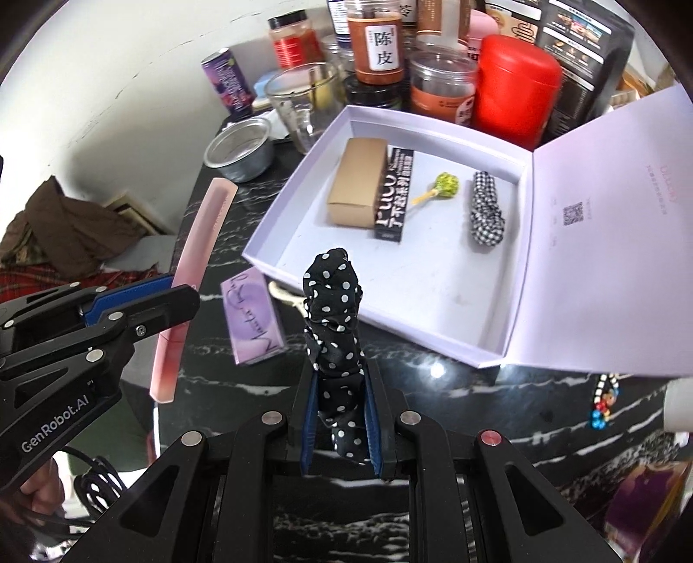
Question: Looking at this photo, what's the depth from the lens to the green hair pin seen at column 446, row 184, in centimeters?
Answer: 24.0 cm.

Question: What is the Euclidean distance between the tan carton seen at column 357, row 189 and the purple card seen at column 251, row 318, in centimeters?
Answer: 15.7 cm.

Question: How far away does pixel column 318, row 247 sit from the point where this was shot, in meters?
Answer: 0.266 m.

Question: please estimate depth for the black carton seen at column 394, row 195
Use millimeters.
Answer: 249 mm.

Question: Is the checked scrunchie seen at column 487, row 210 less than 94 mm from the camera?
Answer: No.

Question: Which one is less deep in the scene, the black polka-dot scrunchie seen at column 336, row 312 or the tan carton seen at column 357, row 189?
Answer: The black polka-dot scrunchie.

